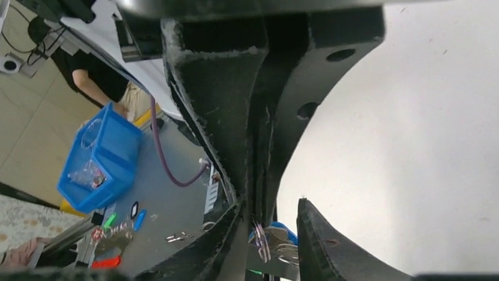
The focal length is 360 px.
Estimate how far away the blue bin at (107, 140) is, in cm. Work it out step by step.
Actual span: about 24.4 cm
Edge pixels: (65, 198), (136, 127)
Span in the image = sqrt((136 - 65)^2 + (198 - 127)^2) = 100 px
Depth = focal length * actual span / span in the image = 360 * 24.4 / 100 = 87.8 cm
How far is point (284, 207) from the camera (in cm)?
47.7
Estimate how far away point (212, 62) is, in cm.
8.1
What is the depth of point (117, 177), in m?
0.813
